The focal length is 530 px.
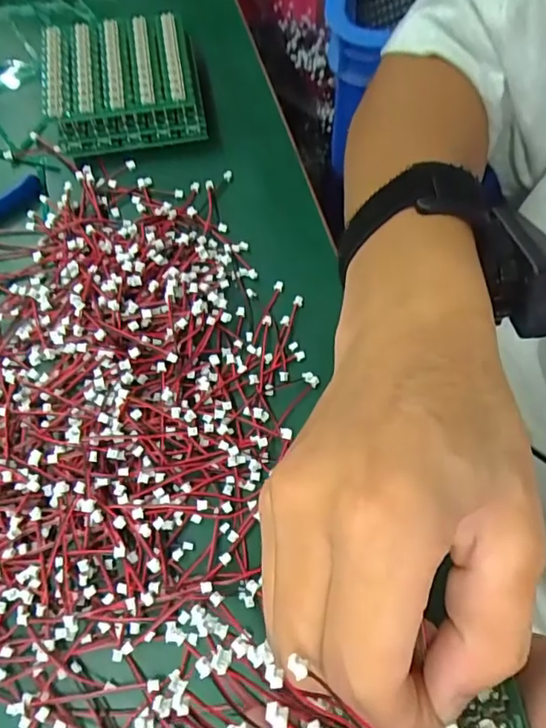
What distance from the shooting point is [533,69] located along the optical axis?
24.3 centimetres

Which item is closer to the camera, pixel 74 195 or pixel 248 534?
pixel 248 534

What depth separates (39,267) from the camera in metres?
0.298

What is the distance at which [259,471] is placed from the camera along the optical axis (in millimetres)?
254

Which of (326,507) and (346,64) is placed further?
(346,64)

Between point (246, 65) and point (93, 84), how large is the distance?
3.88 inches

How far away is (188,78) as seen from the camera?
1.041 ft

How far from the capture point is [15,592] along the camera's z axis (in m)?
0.230

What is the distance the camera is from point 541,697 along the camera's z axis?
14.9 cm

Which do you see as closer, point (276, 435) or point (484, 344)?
point (484, 344)

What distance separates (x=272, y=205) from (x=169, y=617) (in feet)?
0.750

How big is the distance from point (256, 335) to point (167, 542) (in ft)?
0.366

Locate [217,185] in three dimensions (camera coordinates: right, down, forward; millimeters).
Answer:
(-34, -108, 321)

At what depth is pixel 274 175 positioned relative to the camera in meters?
0.327

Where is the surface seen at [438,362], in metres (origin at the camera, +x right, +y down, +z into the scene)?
(0.048, -0.001, 0.154)

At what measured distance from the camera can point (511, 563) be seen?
0.137 meters

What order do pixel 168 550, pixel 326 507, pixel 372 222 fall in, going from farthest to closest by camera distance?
pixel 168 550
pixel 372 222
pixel 326 507

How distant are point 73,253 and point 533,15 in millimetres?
250

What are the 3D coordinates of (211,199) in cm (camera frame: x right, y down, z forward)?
(-3.7, -9.8, 31.6)

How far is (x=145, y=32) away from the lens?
1.063 feet

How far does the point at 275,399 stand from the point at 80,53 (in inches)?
9.65

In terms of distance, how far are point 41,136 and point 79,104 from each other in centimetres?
3.8

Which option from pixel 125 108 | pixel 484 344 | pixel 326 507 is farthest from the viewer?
pixel 125 108
